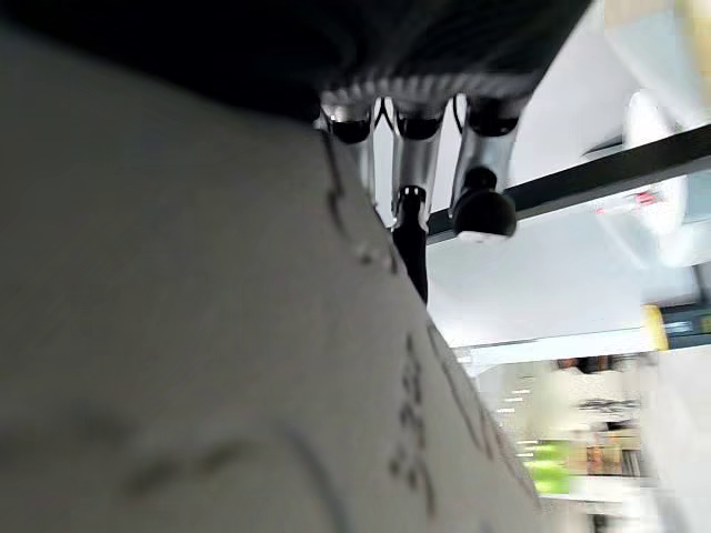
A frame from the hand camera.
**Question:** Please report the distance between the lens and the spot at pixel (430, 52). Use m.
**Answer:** ~0.053 metres.

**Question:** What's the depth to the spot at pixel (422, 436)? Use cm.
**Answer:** ~5.5 centimetres.

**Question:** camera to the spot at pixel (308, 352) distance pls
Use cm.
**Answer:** ~4.7 centimetres.

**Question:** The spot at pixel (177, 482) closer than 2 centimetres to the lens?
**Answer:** No.

